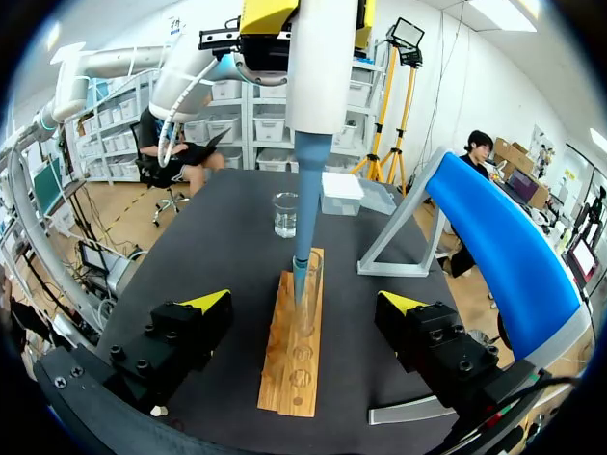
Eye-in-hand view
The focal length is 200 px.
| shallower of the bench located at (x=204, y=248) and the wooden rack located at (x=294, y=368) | The wooden rack |
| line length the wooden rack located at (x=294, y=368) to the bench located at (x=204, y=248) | 33.0 cm |
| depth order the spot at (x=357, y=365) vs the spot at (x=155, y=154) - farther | The spot at (x=155, y=154) |
